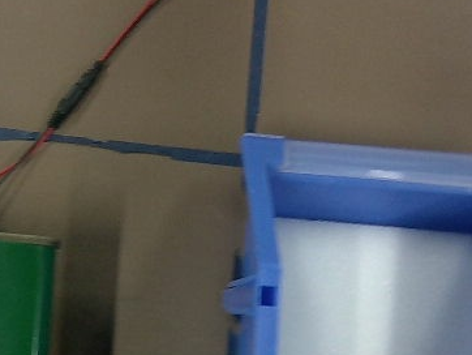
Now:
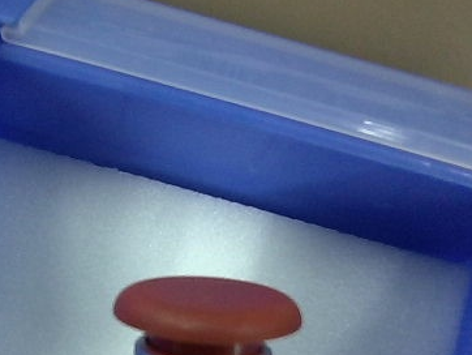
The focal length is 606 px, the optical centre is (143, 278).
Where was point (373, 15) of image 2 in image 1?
[418, 126]
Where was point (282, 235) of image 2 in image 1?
[403, 238]
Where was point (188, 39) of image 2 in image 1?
[350, 156]
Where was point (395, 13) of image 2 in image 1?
[429, 123]
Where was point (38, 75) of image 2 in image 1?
[294, 182]
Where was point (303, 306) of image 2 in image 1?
[422, 271]
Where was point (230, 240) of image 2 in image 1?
[379, 245]
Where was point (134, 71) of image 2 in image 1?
[337, 173]
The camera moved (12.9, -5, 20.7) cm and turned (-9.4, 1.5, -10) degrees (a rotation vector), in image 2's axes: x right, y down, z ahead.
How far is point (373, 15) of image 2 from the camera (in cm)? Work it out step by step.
Match in image 1: (418, 126)
Lens distortion: small
Without the rotation = (418, 126) rotated by (9.4, -1.5, 10) degrees = (444, 70)
Disparity in x = 444 - 373 = 71 px
Pixels from centre = 444 - 143 = 301 px
Depth = (focal length * move right - pixels from centre * move ahead) / disparity = (606 * 12.9 - 301 * 20.7) / 71 = (7817.4 - 6230.7) / 71 = 1586.7 / 71 = 22.3 cm
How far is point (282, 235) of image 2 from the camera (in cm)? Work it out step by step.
Match in image 1: (403, 238)
Lens distortion: small
Without the rotation = (403, 238) rotated by (9.4, -1.5, 10) degrees = (401, 183)
Disparity in x = 401 - 282 = 119 px
Pixels from centre = 401 - 143 = 258 px
Depth = (focal length * move right - pixels from centre * move ahead) / disparity = (606 * 12.9 - 258 * 20.7) / 119 = (7817.4 - 5340.6) / 119 = 2476.8 / 119 = 20.8 cm
